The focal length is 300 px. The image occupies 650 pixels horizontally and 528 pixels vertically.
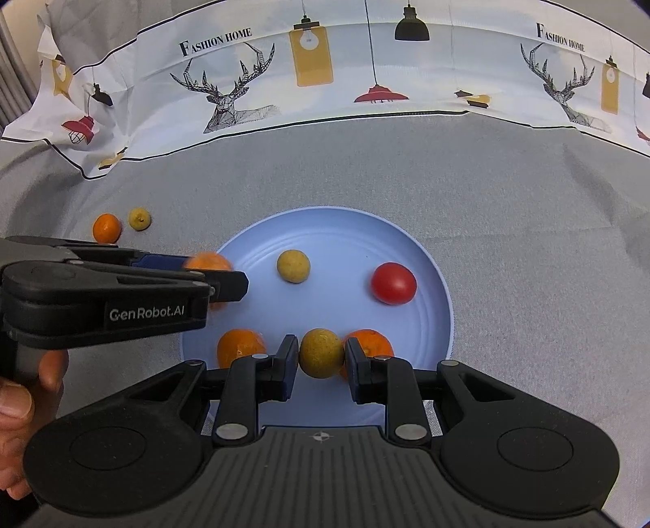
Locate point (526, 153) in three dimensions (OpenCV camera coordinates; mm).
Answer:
(259, -150, 299)

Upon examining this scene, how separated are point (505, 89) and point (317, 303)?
0.491 metres

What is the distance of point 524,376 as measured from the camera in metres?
0.181

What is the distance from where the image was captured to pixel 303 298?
24.1cm

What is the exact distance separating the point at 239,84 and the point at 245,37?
0.297 feet

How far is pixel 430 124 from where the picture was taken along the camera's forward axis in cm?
34.5

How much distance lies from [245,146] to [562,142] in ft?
1.480

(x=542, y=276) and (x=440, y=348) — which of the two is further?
(x=542, y=276)

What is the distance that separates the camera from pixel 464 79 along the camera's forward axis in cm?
39.6

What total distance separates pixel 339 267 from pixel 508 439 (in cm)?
20.8

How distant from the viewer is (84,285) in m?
0.076

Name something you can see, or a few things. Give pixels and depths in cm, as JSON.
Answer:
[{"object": "yellow fruit", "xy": [321, 352], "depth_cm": 13.3}]

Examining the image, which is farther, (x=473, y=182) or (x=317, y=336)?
(x=473, y=182)

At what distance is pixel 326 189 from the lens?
30.7 cm

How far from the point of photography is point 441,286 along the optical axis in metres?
0.205

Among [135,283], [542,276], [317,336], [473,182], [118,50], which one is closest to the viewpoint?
[135,283]

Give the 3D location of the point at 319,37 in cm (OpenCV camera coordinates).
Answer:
(-0.5, -38.0, 38.4)

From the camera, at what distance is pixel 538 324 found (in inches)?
7.87
